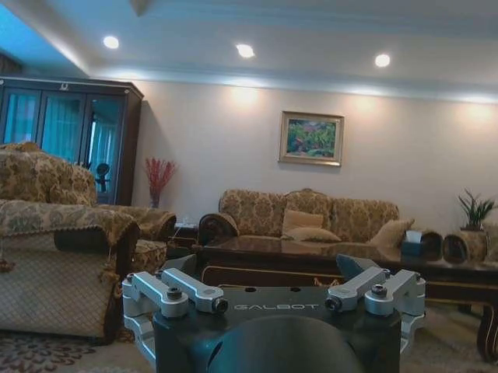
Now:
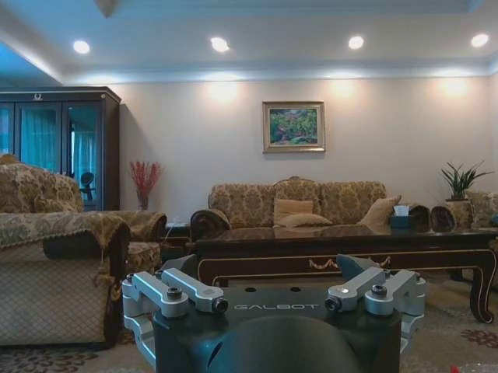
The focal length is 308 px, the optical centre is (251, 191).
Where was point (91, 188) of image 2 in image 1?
[106, 179]
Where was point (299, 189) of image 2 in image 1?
[310, 201]
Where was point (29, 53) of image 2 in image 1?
[61, 44]
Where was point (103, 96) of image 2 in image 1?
[126, 91]
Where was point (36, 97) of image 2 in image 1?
[63, 87]
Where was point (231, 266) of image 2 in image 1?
[235, 275]
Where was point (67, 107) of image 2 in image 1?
[91, 99]
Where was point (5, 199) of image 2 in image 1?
[23, 186]
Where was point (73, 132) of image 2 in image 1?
[94, 124]
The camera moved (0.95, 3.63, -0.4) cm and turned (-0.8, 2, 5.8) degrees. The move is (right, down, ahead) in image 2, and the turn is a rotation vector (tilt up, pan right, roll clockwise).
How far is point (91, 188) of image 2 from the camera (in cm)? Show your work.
In image 1: (106, 179)
Lens distortion: small
Without the rotation = (106, 179) rotated by (0.8, -2, -5.8) degrees = (92, 190)
Disparity in y = 190 - 188 = 2 px, too small to triangulate
Depth ≈ 344.0 cm
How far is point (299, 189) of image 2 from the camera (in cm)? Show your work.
In image 1: (310, 201)
Lens distortion: small
Without the rotation = (310, 201) rotated by (0.8, -2, -5.8) degrees = (299, 191)
Disparity in y = 191 - 189 = 2 px, too small to triangulate
Depth ≈ 358.8 cm
